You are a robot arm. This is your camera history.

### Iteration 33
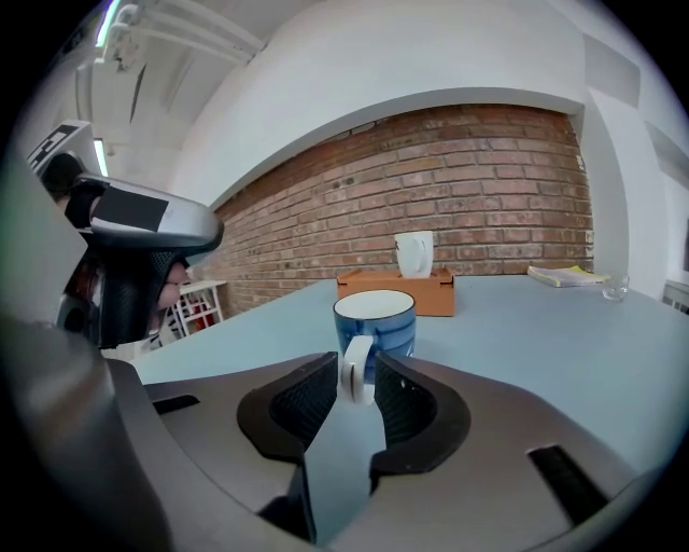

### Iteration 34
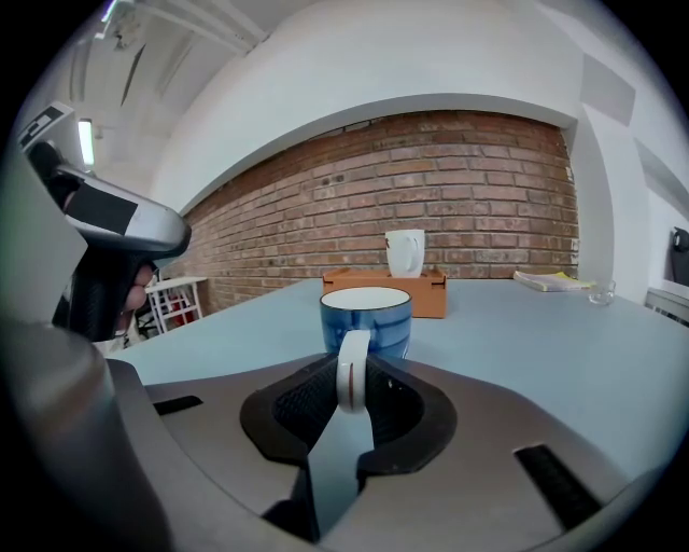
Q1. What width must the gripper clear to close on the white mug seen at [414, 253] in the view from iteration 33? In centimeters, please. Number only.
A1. 6.9

